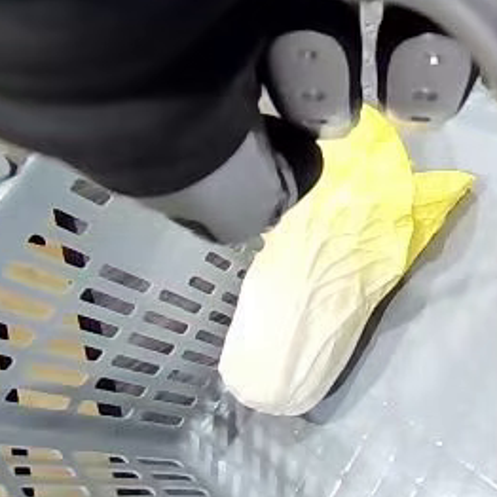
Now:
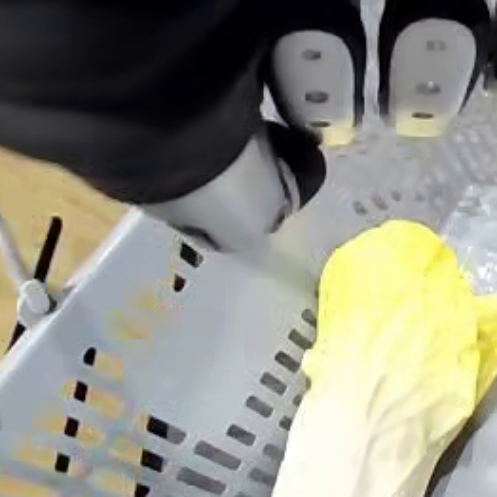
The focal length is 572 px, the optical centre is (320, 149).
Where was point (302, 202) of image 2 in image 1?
on the gripper
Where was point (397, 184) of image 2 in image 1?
hidden
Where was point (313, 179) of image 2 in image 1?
on the gripper
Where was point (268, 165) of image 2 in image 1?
on the gripper
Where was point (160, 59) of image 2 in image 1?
on the gripper
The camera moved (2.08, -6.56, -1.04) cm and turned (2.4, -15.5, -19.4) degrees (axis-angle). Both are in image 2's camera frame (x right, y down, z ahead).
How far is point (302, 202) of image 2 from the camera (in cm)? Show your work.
Same point in image 1: it moves with the camera, so can't triangulate
Estimated depth: about 11.5 cm
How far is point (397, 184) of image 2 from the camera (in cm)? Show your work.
Same point in image 1: hidden, so can't triangulate
Estimated depth: about 36.2 cm
